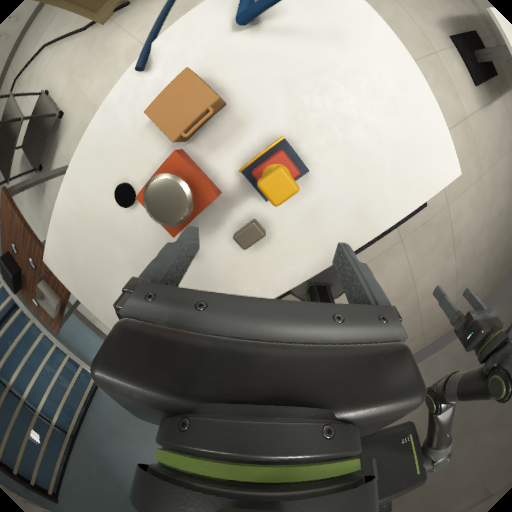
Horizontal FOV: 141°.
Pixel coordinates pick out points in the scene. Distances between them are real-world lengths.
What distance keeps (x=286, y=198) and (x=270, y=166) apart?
10.2 cm

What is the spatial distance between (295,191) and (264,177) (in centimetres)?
5.5

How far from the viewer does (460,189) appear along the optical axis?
44.64 inches

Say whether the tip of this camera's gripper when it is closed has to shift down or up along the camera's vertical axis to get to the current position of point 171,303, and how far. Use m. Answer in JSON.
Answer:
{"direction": "down", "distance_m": 0.026}

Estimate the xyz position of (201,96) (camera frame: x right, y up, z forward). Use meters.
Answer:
(-0.126, 0.368, 0.370)

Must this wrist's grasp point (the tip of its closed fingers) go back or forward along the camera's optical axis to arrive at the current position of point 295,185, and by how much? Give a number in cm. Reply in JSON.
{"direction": "forward", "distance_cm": 15.6}

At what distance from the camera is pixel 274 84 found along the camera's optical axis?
1.367ft

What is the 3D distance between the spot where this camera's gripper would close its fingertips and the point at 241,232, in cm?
45.6

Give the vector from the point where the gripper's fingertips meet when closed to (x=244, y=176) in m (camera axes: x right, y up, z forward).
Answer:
(-0.042, 0.216, 0.395)

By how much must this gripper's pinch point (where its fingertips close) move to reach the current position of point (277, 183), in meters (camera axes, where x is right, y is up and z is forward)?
(0.025, 0.107, 0.155)

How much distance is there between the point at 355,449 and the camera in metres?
0.03

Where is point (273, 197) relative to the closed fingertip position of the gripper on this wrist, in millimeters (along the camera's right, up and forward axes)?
(19, 87, 168)

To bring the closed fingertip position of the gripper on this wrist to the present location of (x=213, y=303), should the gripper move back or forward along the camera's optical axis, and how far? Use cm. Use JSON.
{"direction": "back", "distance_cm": 9.1}

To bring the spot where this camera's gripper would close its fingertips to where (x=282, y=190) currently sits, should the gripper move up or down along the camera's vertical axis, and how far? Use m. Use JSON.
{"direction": "up", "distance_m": 0.097}

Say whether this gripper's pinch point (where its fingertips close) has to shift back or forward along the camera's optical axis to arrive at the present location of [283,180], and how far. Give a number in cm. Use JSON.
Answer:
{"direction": "forward", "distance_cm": 15.2}

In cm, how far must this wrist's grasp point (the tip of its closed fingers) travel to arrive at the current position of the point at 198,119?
43.0

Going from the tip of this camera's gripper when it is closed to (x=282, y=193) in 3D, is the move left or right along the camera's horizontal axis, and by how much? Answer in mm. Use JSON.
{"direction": "right", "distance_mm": 34}

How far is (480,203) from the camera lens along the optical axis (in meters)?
1.15

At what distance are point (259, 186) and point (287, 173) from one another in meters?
0.05

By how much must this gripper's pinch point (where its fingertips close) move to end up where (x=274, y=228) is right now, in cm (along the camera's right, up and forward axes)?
(4.8, 7.6, 47.4)
